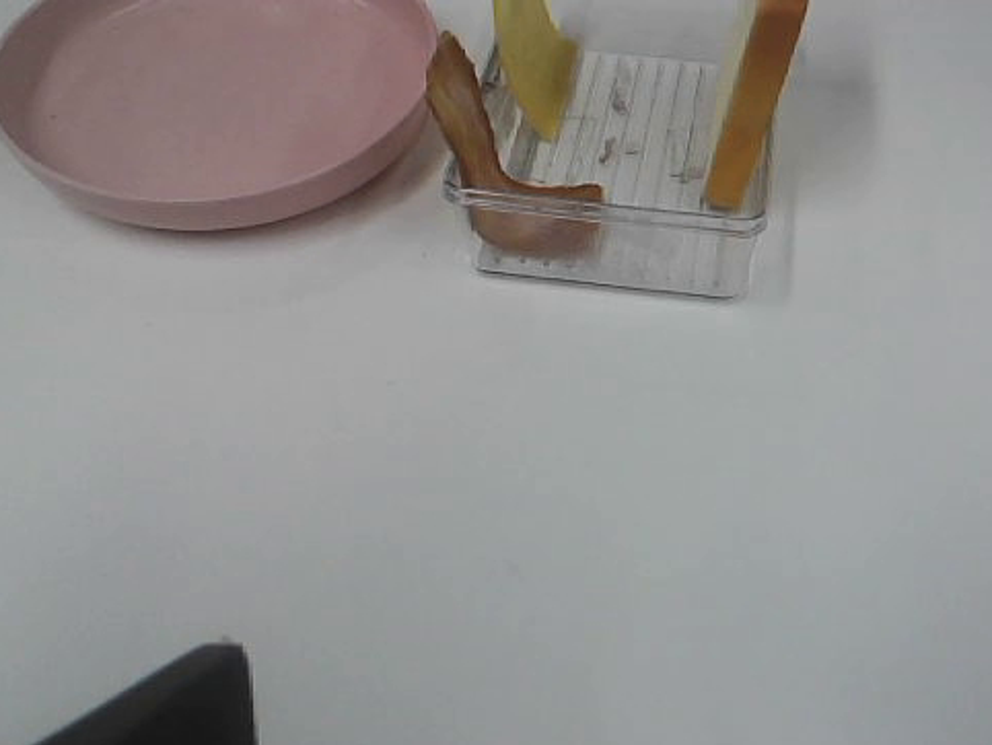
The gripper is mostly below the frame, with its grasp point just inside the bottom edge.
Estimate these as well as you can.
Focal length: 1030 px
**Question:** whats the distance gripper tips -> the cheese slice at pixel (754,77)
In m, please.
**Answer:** 0.353 metres

